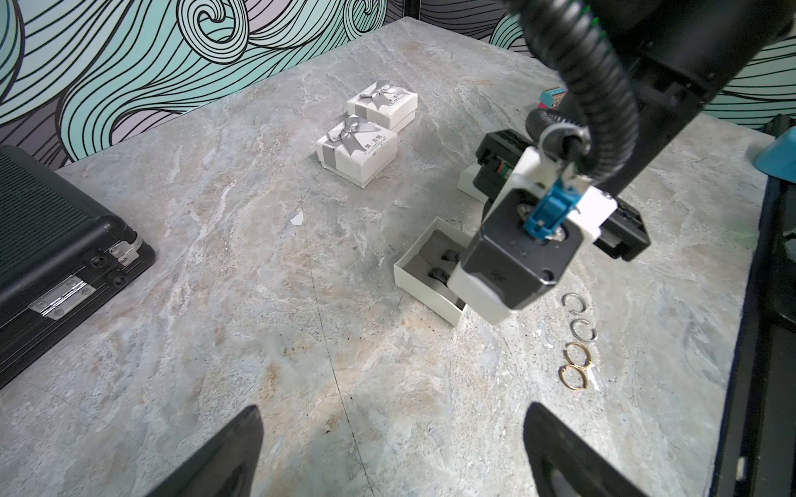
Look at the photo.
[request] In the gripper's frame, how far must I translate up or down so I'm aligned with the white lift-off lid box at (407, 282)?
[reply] 5.1 centimetres down
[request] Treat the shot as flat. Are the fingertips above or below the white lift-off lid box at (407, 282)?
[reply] Below
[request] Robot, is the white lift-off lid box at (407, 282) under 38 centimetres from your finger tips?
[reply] Yes
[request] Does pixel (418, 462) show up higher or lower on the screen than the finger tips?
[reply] Lower
